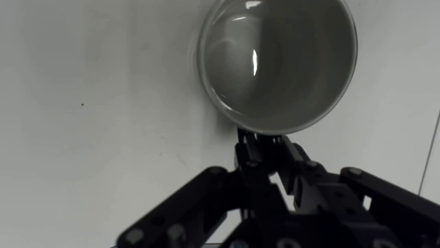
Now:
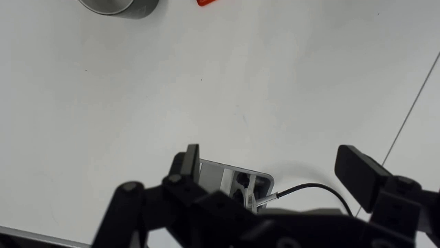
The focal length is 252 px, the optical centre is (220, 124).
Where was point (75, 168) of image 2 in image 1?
out of view
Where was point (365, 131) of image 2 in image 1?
[382, 137]
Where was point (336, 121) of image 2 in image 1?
[333, 130]
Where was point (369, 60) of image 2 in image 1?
[363, 19]
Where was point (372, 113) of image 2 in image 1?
[385, 105]
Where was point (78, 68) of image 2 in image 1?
out of view
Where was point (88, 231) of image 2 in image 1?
out of view
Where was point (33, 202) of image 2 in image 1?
out of view
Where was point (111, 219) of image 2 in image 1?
on the gripper
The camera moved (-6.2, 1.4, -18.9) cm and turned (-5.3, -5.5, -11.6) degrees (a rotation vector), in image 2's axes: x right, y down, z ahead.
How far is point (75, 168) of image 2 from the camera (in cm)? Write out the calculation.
Match in image 1: out of view, so can't triangulate
Depth ~ 47.9 cm
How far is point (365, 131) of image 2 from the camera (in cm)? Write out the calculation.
Match in image 1: (382, 137)
Lens distortion: small
Without the rotation = (382, 137) rotated by (5.3, 5.5, 11.6) degrees = (413, 151)
Disparity in x = 413 - 365 = 48 px
Pixels from centre = 413 - 220 = 193 px
Depth = (focal length * move right - pixels from centre * move ahead) / disparity = (252 * (-6.2) - 193 * (-18.9)) / 48 = (-1562.4 - (-3647.7)) / 48 = 2085.3 / 48 = 43.4 cm
